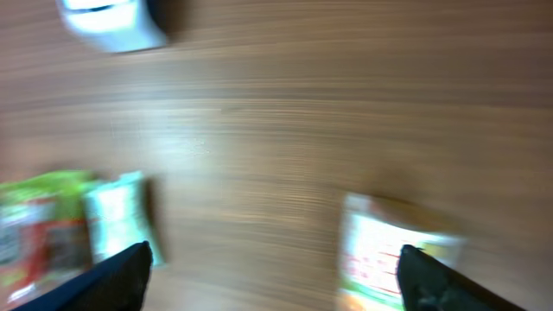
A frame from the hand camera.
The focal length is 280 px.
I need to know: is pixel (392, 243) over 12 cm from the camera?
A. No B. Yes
B.
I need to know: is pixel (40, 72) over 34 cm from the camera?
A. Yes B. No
A.
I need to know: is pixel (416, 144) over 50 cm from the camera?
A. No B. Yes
A.
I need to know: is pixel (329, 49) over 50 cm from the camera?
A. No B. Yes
A.
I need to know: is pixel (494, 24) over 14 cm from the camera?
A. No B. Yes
B.
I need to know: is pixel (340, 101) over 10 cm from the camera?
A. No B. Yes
B.
